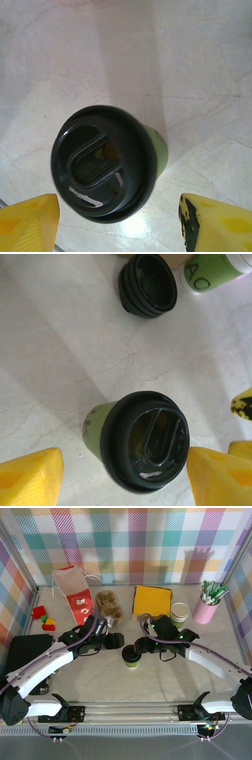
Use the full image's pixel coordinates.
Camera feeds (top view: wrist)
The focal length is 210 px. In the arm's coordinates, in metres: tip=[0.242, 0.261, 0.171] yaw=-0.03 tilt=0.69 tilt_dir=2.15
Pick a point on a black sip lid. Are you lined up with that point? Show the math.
Black sip lid: pixel (102, 163)
Where the gripper would land if lowered straight down: (150, 184)
Offset right in the picture ≈ -0.032 m
Offset up in the picture ≈ 0.015 m
Picture right, in the arm's axes = (cos(yaw), sin(yaw)) = (cos(-0.03), sin(-0.03)) = (1.000, -0.030)
Picture up, in the arm's axes = (-sin(yaw), cos(yaw)) = (0.030, 1.000)
Move = offset right · picture right + offset up · picture up = -0.032 · (1.000, -0.030) + 0.015 · (0.030, 1.000) = (-0.032, 0.016) m
Goal = tip + move = (0.242, 0.261) + (-0.032, 0.016) = (0.210, 0.277) m
Length of the move = √((-0.032)² + 0.016²) = 0.036 m
Lined up (within 0.02 m)? 0.036 ≥ 0.02, so no
